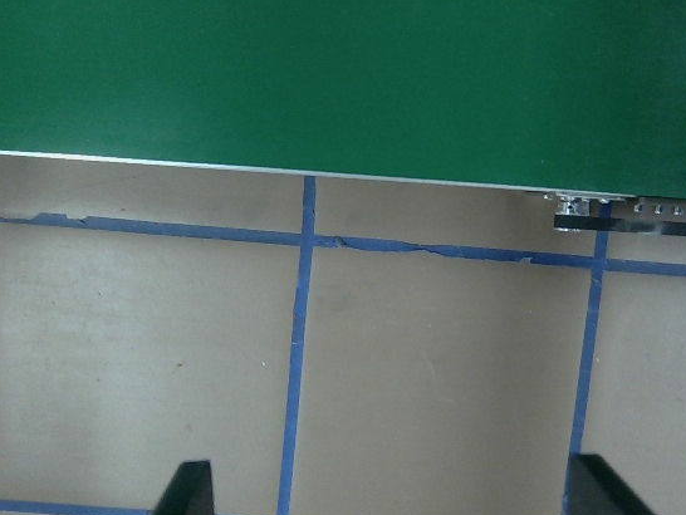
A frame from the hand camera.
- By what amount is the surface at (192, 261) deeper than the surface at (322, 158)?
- ~3.0 inches
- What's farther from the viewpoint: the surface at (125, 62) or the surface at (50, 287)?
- the surface at (50, 287)
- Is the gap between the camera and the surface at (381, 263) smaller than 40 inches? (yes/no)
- yes
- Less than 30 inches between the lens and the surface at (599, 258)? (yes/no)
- yes
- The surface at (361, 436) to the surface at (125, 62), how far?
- ~13.2 inches
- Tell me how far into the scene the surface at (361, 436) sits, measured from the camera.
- ~19.0 inches
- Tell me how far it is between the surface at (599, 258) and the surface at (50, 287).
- ~17.4 inches
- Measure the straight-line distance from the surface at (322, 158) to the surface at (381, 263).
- ~4.5 inches
